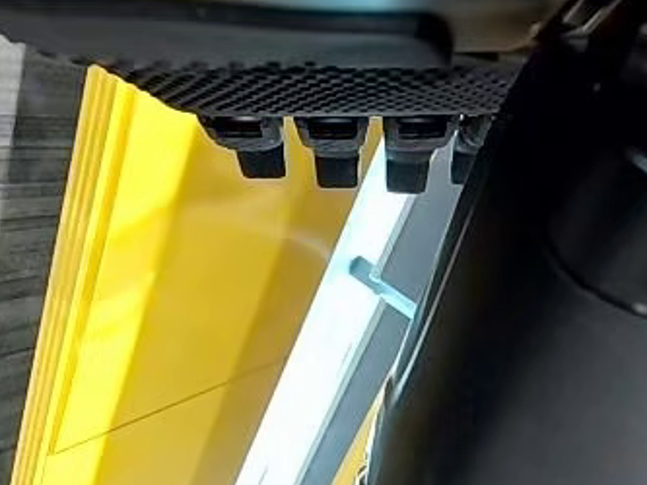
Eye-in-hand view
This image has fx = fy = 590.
Estimate the camera's range to the spot at pixel (449, 385). Measure in mm.
65
Along the viewing direction, how far away is the spot at pixel (131, 179)? Measure in mm.
602
Does the spot at pixel (55, 117) or the spot at pixel (502, 82) sit farther from the camera?
spot at pixel (55, 117)
